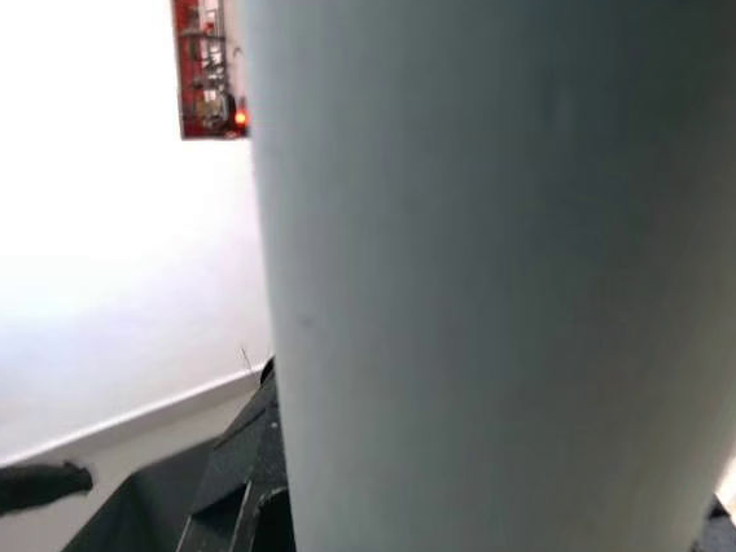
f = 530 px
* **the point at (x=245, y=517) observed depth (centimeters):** 6.3
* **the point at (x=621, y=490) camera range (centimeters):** 5.4
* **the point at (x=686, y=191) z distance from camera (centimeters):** 4.3
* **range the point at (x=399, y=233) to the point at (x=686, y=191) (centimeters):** 2.5
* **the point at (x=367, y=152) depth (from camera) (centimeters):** 4.7
